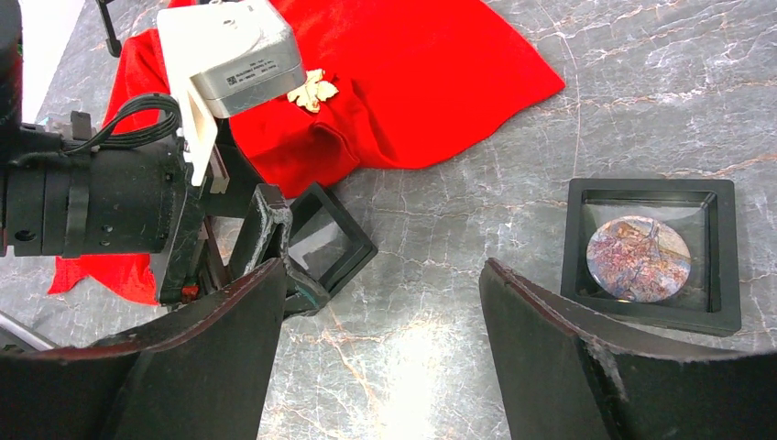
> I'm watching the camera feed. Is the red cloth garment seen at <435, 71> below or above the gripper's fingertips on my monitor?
Above.
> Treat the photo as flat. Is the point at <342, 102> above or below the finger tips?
Above.
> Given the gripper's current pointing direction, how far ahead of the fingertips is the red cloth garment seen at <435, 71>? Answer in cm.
18.0cm.
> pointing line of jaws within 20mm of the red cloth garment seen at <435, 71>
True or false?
False.
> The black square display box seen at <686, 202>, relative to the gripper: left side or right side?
Right.
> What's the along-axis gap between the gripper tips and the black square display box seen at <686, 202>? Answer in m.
0.053m.
